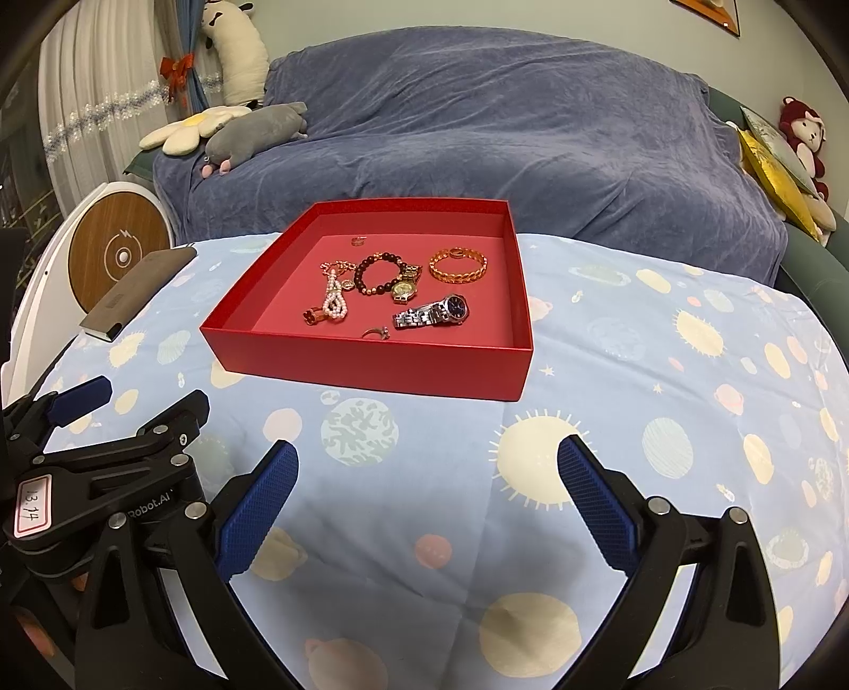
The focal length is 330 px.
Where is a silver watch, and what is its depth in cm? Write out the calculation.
Pixel: (452, 310)
Endpoints: (397, 313), (468, 308)
Size in the image = √((468 − 397)² + (313 − 308)²) = 71 px
True size ≈ 5.8 cm
Depth = focal length × true size / size in the image = 330 × 5.8 / 71 = 27.0 cm
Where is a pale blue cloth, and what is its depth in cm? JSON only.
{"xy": [643, 346], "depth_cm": 23.7}
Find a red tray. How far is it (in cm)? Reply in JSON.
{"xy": [281, 343], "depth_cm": 20.4}
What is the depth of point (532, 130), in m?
0.85
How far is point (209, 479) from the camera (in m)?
0.17
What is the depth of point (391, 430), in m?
0.20
